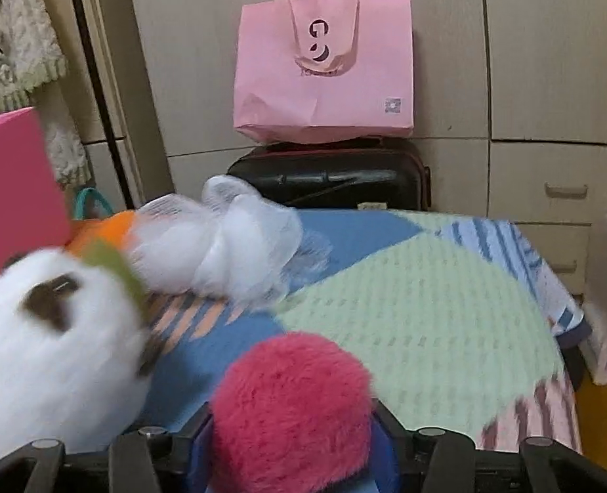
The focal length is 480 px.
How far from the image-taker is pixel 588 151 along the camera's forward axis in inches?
34.99

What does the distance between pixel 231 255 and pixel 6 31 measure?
1.083 meters

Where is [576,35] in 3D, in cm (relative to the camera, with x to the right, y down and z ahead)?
(52.7, -42.6, 78.2)

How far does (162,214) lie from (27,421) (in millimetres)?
129

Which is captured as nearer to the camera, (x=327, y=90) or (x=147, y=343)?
(x=147, y=343)

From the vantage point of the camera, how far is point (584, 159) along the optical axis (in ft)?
2.947

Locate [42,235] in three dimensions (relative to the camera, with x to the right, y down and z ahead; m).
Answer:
(-0.191, -0.012, 0.324)

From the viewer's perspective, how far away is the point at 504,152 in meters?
0.933

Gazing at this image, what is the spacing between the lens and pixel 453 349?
20.1 centimetres

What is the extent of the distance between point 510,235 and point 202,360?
20.6cm

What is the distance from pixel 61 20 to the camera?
1.037 m

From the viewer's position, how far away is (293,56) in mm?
819

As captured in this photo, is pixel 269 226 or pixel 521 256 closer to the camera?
pixel 269 226

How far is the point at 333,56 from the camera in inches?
31.40

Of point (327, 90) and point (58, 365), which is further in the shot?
point (327, 90)

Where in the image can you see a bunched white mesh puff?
[226,240]

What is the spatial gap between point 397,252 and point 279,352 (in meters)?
0.160

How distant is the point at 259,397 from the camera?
0.407 feet
